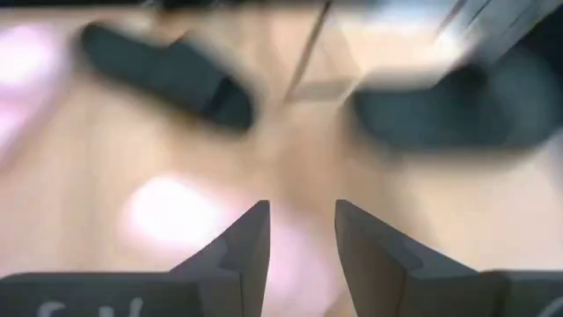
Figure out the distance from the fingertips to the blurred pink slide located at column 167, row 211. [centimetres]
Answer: Approx. 27.8cm
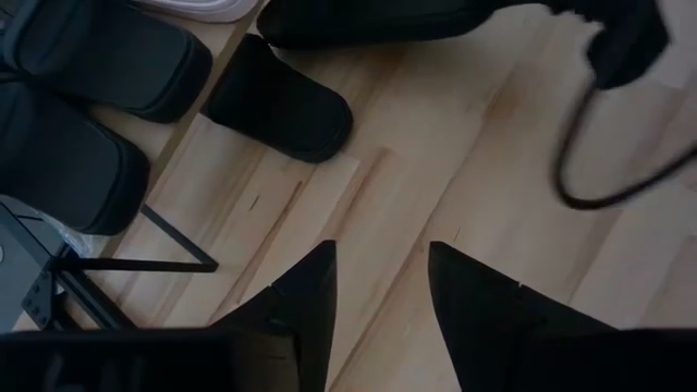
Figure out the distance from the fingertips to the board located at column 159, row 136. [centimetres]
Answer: Approx. 23.0cm
